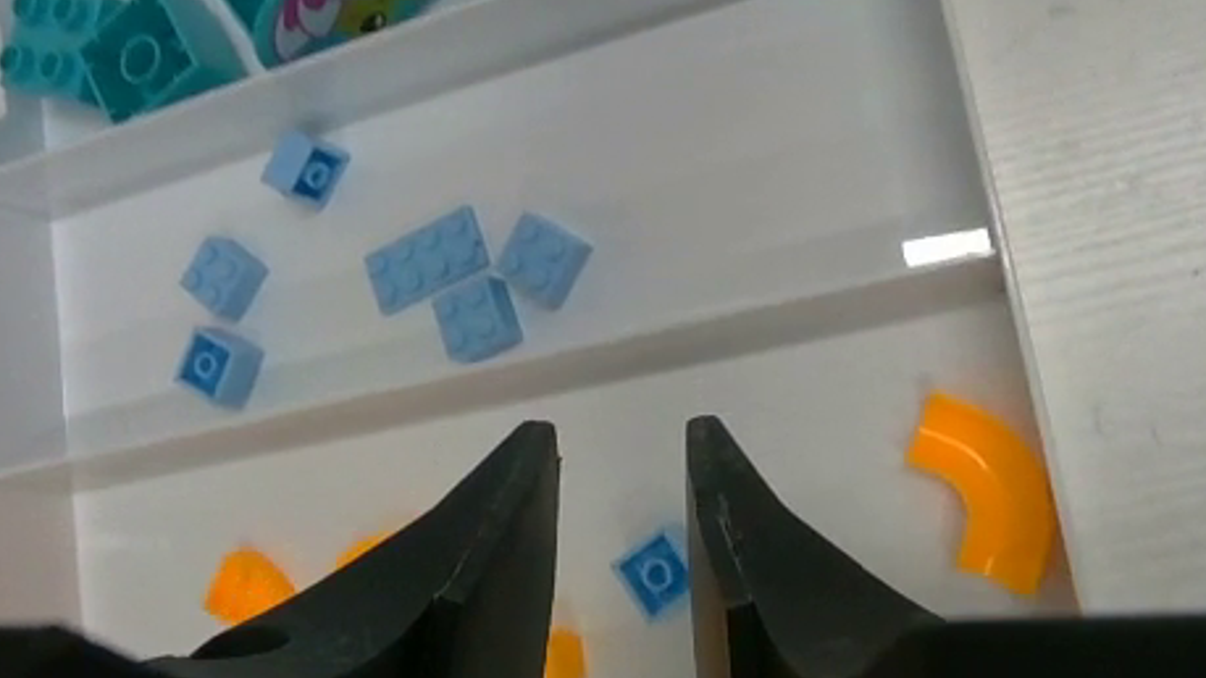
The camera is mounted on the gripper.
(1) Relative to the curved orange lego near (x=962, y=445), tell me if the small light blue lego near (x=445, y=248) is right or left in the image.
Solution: left
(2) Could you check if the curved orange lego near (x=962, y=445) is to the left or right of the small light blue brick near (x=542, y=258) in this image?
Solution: right
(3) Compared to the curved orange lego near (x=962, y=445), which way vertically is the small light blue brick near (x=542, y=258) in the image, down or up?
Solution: up
